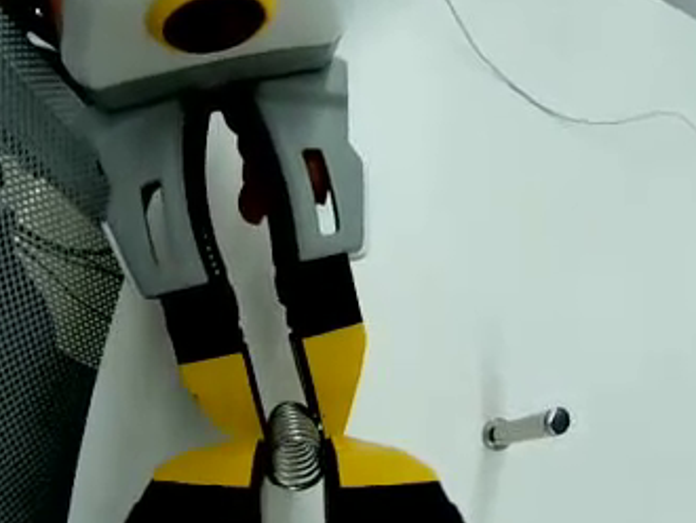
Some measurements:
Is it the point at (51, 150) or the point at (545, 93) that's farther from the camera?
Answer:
the point at (545, 93)
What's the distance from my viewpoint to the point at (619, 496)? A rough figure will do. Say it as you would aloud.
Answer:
one hundred ninety-six millimetres
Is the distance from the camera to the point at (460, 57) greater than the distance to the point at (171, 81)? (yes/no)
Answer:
yes
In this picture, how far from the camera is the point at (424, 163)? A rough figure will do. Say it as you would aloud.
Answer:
two hundred seventy-five millimetres
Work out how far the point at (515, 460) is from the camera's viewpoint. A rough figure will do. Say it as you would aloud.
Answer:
two hundred two millimetres
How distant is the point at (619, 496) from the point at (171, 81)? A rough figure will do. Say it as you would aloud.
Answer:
two hundred ninety-two millimetres
